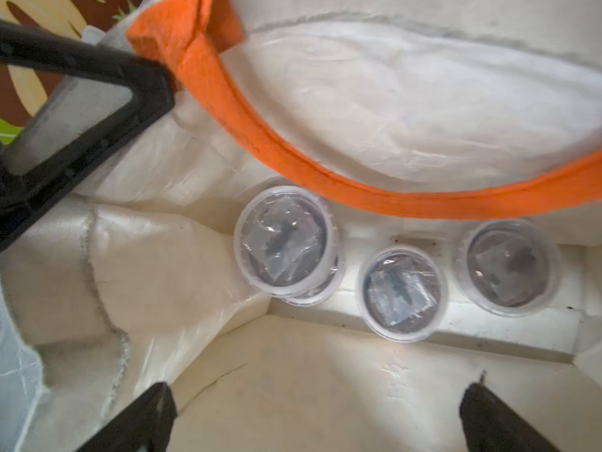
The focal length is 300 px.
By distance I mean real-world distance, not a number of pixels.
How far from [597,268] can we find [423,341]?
0.15 meters

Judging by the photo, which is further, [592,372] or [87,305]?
[592,372]

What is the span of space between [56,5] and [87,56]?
48.6cm

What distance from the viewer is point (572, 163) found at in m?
0.11

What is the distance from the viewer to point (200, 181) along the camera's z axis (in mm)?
175

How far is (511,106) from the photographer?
0.390 ft

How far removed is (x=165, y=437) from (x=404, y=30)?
6.11 inches

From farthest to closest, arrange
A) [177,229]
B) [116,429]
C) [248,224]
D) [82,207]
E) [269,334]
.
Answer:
[269,334] → [248,224] → [177,229] → [82,207] → [116,429]

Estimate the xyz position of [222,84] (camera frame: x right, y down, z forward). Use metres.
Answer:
(-0.031, -0.052, 0.122)

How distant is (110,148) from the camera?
11.9 cm

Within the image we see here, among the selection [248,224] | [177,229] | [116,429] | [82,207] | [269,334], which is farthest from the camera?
[269,334]

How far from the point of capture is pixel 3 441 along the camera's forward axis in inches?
13.97

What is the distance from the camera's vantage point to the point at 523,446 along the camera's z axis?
0.214ft

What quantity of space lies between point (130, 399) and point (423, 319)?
188 millimetres

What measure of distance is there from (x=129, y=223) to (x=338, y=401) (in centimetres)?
18.5

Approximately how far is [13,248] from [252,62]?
0.370 feet

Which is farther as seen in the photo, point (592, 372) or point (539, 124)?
point (592, 372)

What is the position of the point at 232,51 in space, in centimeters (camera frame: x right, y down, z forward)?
(-2.9, -6.9, 13.0)

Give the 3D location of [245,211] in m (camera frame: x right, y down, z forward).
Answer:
(-0.036, -0.009, 0.205)

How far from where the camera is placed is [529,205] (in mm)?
139

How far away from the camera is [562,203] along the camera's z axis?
12.5 centimetres

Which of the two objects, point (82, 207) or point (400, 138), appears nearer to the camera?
point (82, 207)

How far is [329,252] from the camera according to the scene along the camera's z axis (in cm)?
18.6
